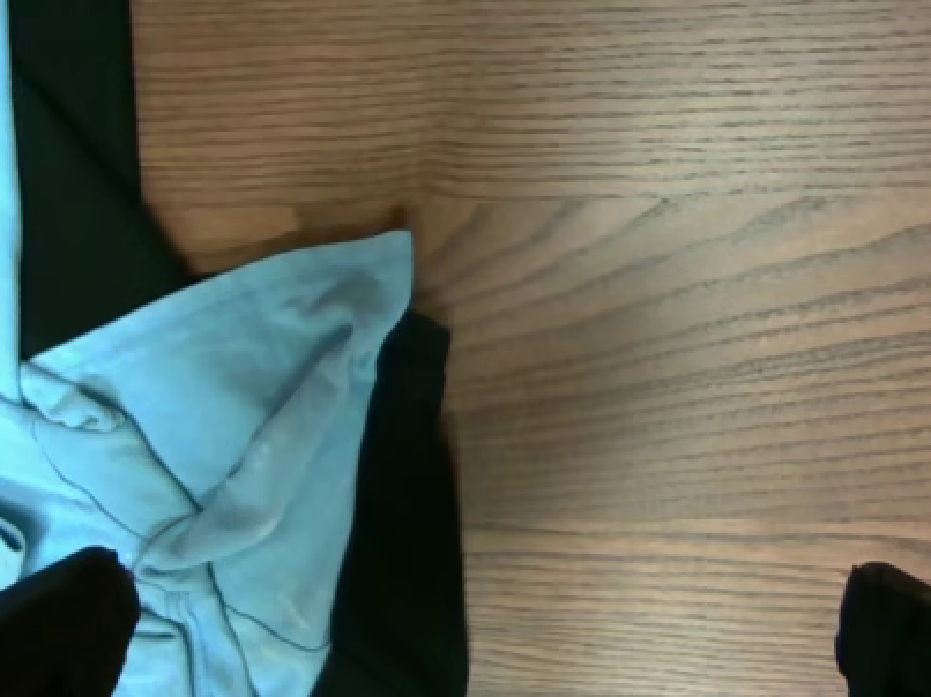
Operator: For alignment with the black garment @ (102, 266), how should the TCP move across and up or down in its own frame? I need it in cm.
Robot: left by 13.7 centimetres / down by 2.7 centimetres
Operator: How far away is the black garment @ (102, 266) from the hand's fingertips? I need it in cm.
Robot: ~22.7 centimetres
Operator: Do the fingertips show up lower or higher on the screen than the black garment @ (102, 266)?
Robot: lower
